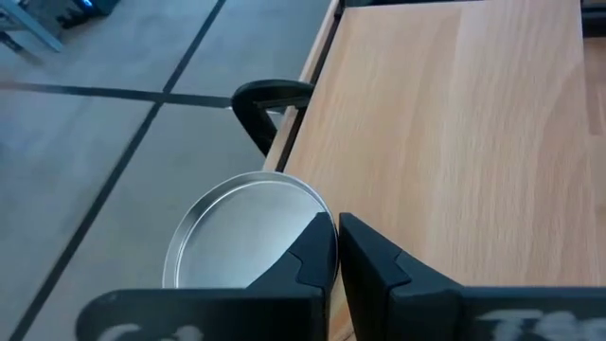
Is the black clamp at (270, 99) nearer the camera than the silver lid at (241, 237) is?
no
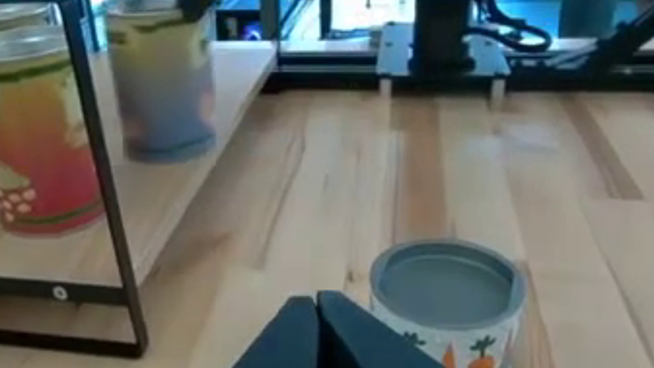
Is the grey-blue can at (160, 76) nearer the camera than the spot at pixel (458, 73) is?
yes
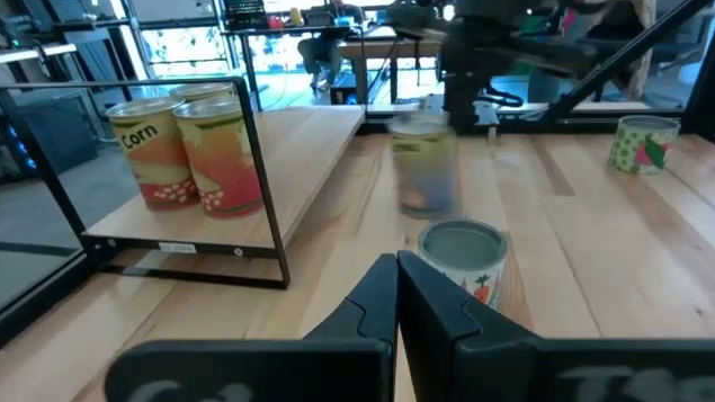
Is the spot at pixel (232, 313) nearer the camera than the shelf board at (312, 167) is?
yes
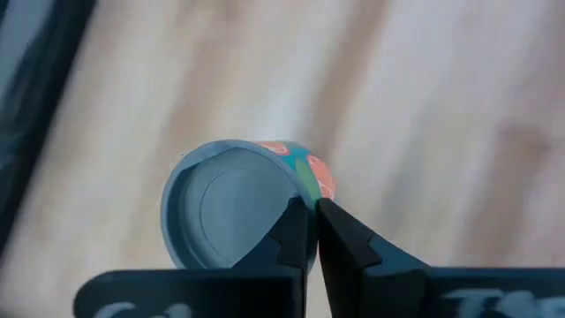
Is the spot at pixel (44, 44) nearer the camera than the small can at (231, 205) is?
no
